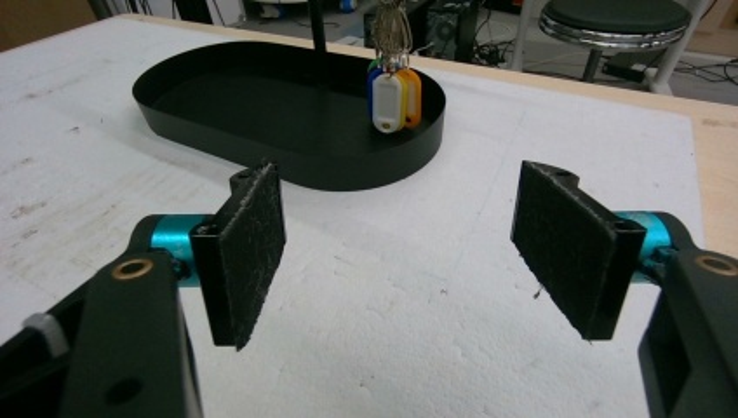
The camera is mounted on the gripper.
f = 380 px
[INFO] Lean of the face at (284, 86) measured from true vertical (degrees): 88
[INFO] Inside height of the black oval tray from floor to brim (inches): 1.1
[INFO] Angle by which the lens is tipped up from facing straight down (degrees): 47
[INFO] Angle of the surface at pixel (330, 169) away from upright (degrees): 2
